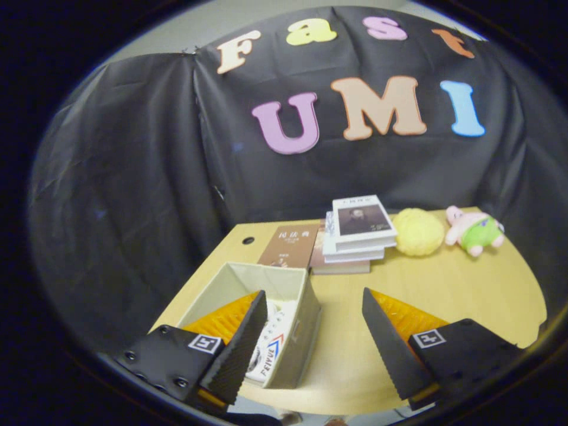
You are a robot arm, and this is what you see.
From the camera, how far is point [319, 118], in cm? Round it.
71 cm.

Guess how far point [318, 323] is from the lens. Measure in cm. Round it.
37 cm.

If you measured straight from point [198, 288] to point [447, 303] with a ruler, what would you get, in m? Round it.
0.74 m.

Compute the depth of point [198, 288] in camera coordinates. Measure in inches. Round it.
23 in.

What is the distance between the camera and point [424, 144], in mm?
592 mm.

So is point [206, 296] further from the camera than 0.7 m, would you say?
No.

